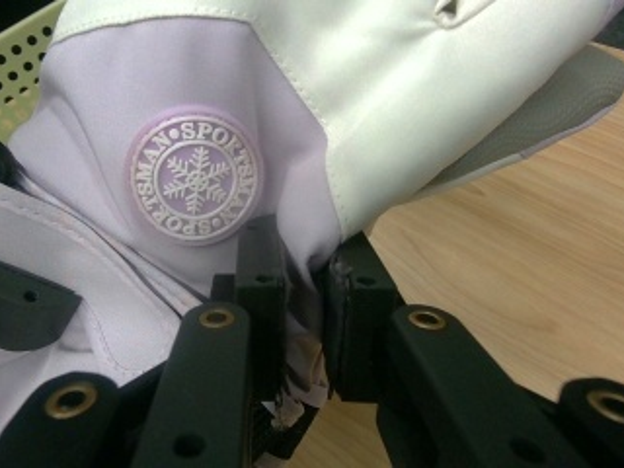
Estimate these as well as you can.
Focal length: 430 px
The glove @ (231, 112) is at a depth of 3.3 in.
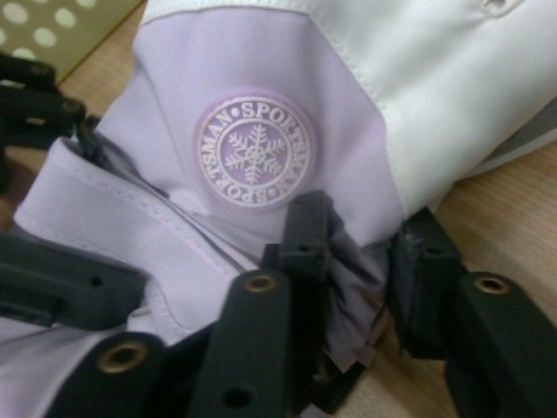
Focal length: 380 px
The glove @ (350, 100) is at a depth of 3.4 in.
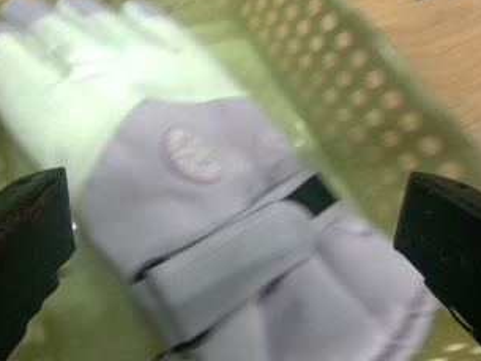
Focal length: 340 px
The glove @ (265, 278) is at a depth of 5.2 in.
